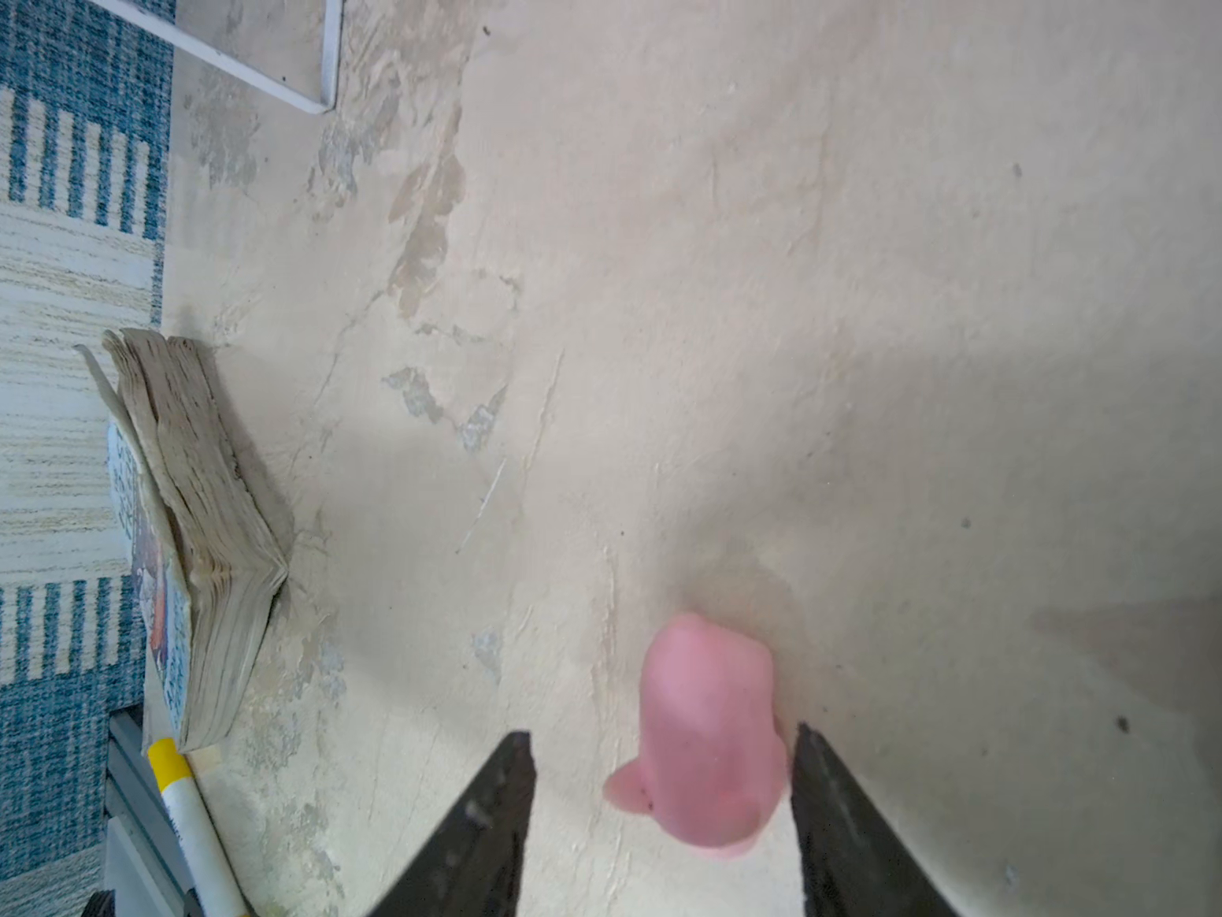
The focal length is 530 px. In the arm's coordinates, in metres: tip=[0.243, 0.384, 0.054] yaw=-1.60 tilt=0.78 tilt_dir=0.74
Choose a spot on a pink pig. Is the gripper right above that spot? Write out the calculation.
Pink pig: pixel (705, 737)
Spot straight below the gripper: (699, 739)
Error right in the picture ≈ 0.000 m
Error up in the picture ≈ 0.001 m
Picture right, in the arm's axes = (cos(yaw), sin(yaw)) = (cos(-1.60), sin(-1.60)) = (-0.029, -1.000)
Picture up, in the arm's axes = (-sin(yaw), cos(yaw)) = (1.000, -0.029)
Move = error right × picture right + error up × picture up = 0.000 × (-0.029, -1.000) + 0.001 × (1.000, -0.029) = (0.001, 0.000) m
Target = tip + move = (0.243, 0.384) + (0.001, 0.000) = (0.244, 0.384) m
Distance to move = √(0.001² + 0.000²) = 0.001 m
Lined up (within 0.02 m)? 0.001 < 0.02, so yes
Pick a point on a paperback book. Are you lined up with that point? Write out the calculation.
Paperback book: pixel (194, 525)
Spot straight below the gripper: (699, 739)
Error right in the picture ≈ -0.265 m
Error up in the picture ≈ 0.036 m
Picture right, in the arm's axes = (cos(yaw), sin(yaw)) = (cos(-1.60), sin(-1.60)) = (-0.029, -1.000)
Picture up, in the arm's axes = (-sin(yaw), cos(yaw)) = (1.000, -0.029)
Move = error right × picture right + error up × picture up = -0.265 × (-0.029, -1.000) + 0.036 × (1.000, -0.029) = (0.044, 0.264) m
Target = tip + move = (0.243, 0.384) + (0.044, 0.264) = (0.287, 0.648) m
Distance to move = √(0.044² + 0.264²) = 0.268 m
Lined up (within 0.02 m)? 0.268 ≥ 0.02, so no
